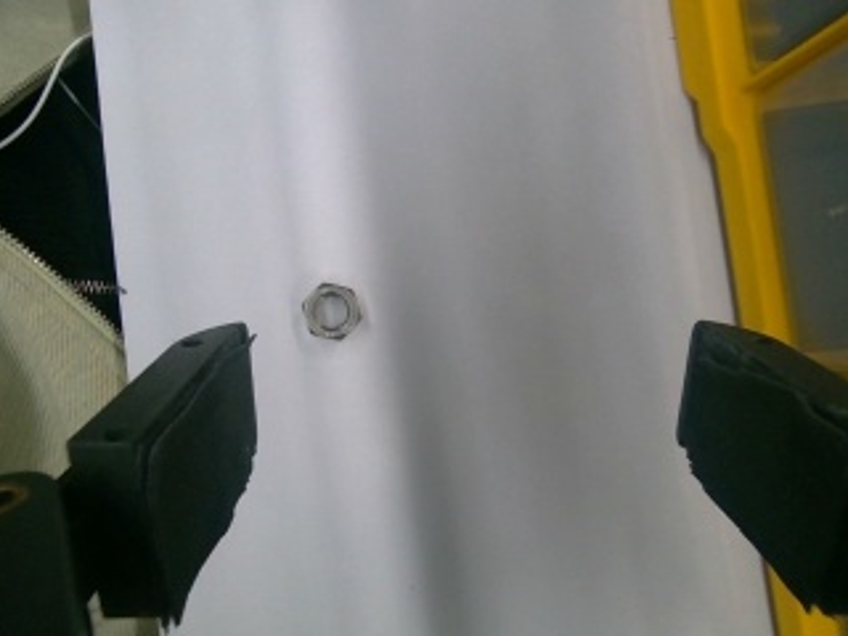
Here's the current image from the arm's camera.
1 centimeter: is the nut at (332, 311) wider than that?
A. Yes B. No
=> A.
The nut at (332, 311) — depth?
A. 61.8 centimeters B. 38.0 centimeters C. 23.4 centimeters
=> C.
